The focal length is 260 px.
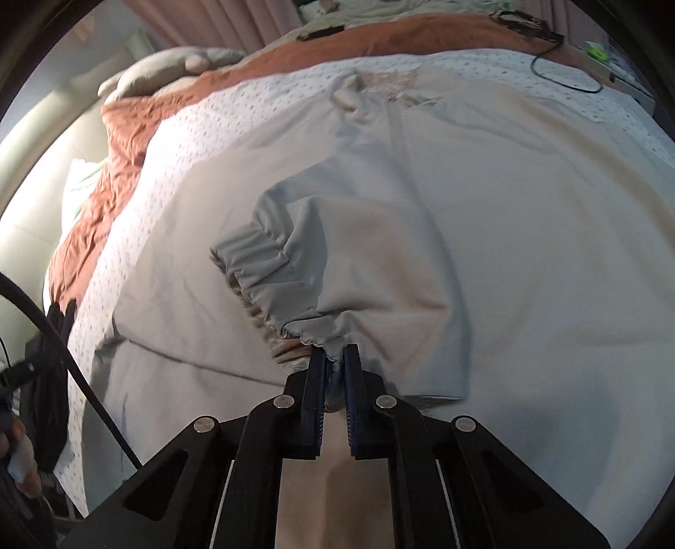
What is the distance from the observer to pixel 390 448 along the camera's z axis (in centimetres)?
6.6

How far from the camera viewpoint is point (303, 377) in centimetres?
9.5

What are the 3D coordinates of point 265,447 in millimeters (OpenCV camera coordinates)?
(-17, 44, 61)

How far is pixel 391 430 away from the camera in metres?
0.07

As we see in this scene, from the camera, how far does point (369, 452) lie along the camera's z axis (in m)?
0.07

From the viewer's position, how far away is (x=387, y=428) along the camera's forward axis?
0.07m

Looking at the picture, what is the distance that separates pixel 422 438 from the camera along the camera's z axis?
61mm

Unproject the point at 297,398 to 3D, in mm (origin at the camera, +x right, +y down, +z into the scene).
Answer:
(-11, 38, 83)

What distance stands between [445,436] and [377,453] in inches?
0.82

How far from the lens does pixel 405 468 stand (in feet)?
0.17

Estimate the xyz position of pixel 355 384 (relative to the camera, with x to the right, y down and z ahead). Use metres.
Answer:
(0.009, 0.035, 0.087)

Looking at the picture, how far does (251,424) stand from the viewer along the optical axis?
0.224 ft

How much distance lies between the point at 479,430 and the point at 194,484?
78 mm

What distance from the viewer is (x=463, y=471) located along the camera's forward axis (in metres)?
0.05
